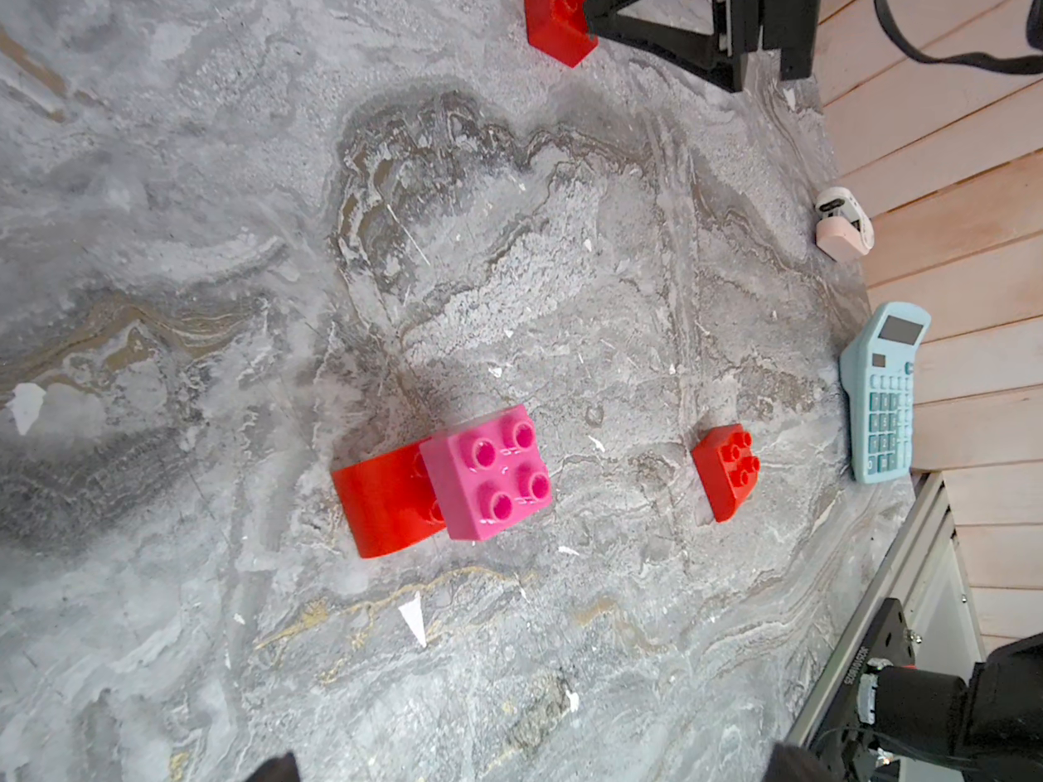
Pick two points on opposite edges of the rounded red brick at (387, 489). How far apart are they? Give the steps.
Physical size ~ 3.1 cm
Opposite edges: (375, 456), (408, 546)
Size in the image = sqrt((408 - 375)**2 + (546 - 456)**2) = 96 px
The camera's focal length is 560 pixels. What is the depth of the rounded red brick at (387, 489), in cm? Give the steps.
Depth = focal length * physical size / size in the image = 560 * 3.1 / 96 = 18.1 cm
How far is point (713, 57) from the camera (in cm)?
25.3
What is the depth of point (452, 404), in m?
0.231
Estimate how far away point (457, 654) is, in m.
0.222
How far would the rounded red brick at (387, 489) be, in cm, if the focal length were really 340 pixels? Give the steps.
Depth = focal length * physical size / size in the image = 340 * 3.1 / 96 = 11.0 cm
